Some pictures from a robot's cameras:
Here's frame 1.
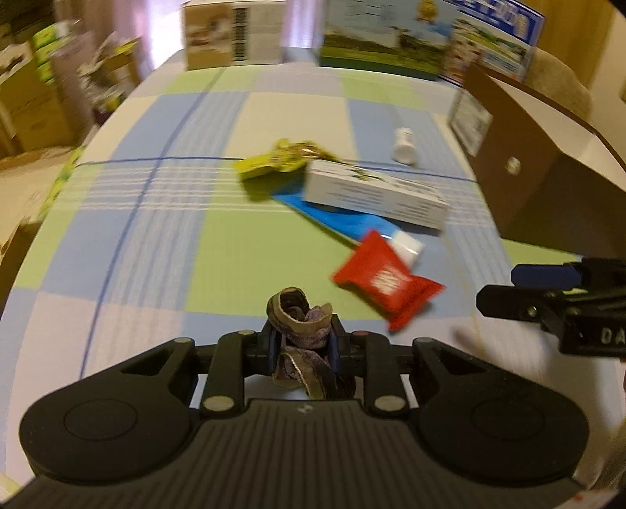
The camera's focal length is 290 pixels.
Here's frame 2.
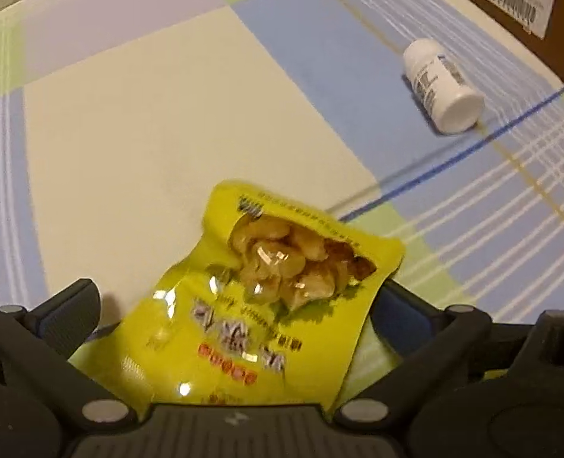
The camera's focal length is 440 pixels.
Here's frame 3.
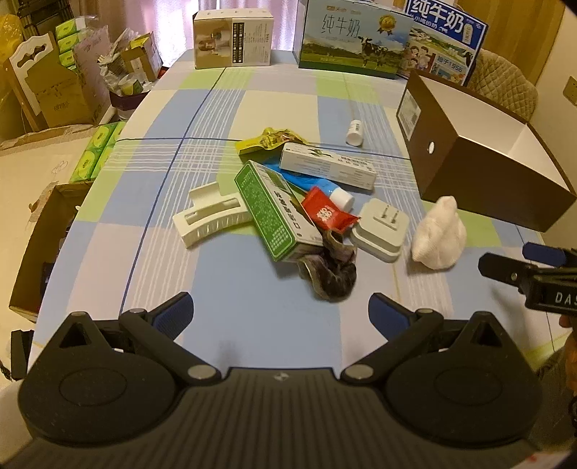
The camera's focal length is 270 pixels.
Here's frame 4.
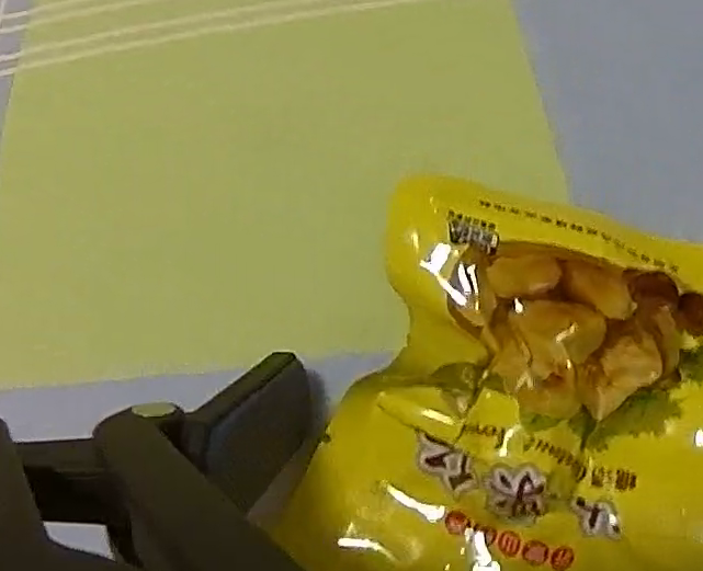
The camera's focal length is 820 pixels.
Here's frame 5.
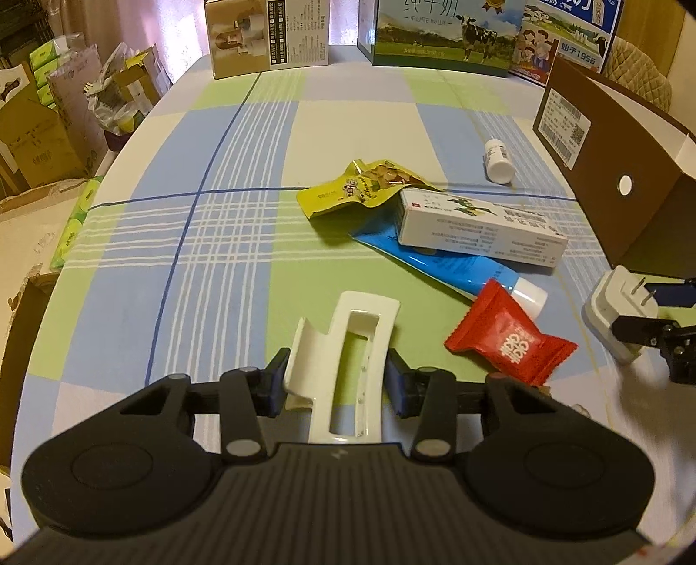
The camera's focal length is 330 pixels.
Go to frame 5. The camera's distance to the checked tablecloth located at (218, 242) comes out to 22 centimetres.
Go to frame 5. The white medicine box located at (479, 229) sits 19 centimetres from the camera.
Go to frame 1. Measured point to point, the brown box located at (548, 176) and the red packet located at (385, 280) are 19 centimetres apart.
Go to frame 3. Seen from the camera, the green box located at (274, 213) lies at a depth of 25 centimetres.
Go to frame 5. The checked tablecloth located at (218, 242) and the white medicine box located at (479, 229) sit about 18 centimetres from each other.
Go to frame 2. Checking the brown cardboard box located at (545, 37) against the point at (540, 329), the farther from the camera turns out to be the brown cardboard box located at (545, 37).
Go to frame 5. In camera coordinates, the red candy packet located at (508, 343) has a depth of 16 centimetres.
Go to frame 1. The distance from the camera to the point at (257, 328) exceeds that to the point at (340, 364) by 9 centimetres.
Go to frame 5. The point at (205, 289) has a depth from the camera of 20 centimetres.
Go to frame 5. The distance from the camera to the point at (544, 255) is 20 centimetres.
